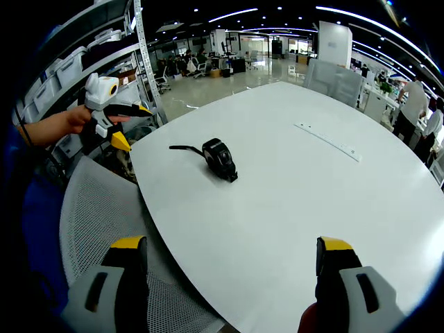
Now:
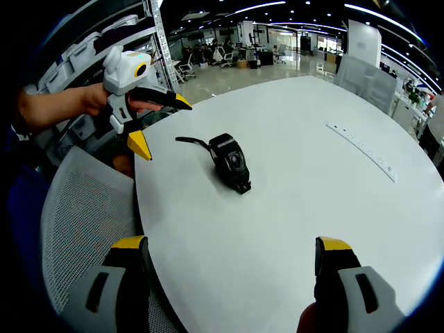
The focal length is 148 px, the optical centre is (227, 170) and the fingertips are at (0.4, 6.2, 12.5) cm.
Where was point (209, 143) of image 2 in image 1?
[203, 147]
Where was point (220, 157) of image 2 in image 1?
[214, 155]
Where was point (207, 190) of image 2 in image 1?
[204, 183]
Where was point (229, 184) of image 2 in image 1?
[221, 175]
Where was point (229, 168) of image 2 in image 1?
[220, 163]
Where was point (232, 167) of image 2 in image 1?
[223, 162]
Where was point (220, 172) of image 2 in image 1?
[212, 168]
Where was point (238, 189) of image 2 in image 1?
[228, 179]
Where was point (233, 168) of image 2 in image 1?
[223, 162]
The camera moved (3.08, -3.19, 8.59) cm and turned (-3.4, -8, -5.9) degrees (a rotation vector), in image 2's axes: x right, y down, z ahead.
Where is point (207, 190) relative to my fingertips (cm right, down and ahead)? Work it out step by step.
In image 1: (204, 183)
Lens distortion: small
Corrected for the turn = (204, 183) rotated by (3.4, 8, 5.9) degrees = (224, 173)
Disparity in x = 224 − 207 = 17 px
Pixels from centre = 224 − 227 = -3 px
Depth = (focal length × move right − pixels from centre × move ahead) / disparity = (148 × 3.08 − (-3) × 8.59) / 17 = (455.84 − (-25.77)) / 17 = 481.61 / 17 = 28.3 cm
Right of the camera ≈ -3.9 cm
Down from the camera ≈ 4.0 cm
Offset = (right, down, depth) − fingertips = (-3.9, 4.0, 28.3) − (0.4, 6.2, 12.5) = (-4.3, -2.2, 15.8) cm
Between the fingers? no
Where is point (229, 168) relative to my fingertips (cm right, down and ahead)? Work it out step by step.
In image 1: (220, 163)
Lens distortion: small
Corrected for the turn = (220, 163) rotated by (3.4, 8, 5.9) degrees = (242, 155)
Disparity in x = 242 − 229 = 13 px
Pixels from centre = 242 − 227 = 15 px
Depth = (focal length × move right − pixels from centre × move ahead) / disparity = (148 × 3.08 − 15 × 8.59) / 13 = (455.84 − 128.85) / 13 = 326.99 / 13 = 25.2 cm
Right of the camera ≈ 0.2 cm
Down from the camera ≈ -0.2 cm
Offset = (right, down, depth) − fingertips = (0.2, -0.2, 25.2) − (0.4, 6.2, 12.5) = (-0.2, -6.4, 12.7) cm
Between the fingers? no
